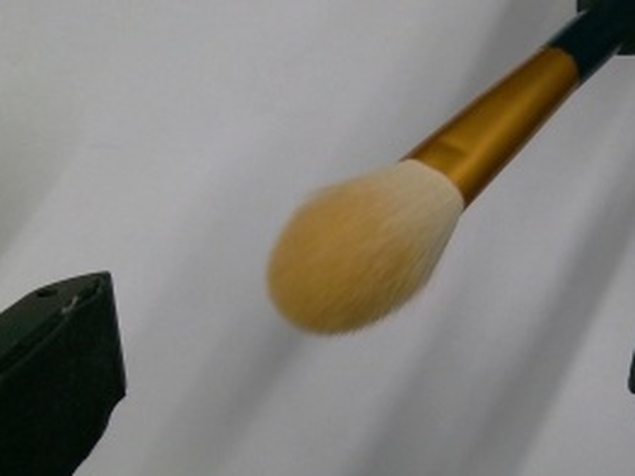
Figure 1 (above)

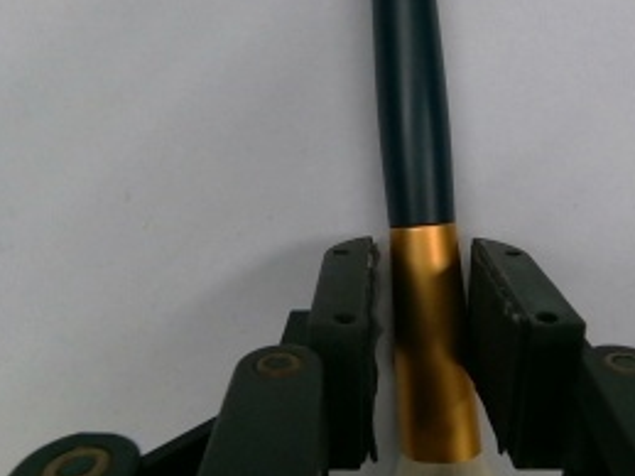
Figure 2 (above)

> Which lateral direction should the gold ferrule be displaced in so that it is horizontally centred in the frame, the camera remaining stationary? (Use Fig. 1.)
left
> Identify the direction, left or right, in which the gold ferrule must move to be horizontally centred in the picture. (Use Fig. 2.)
left
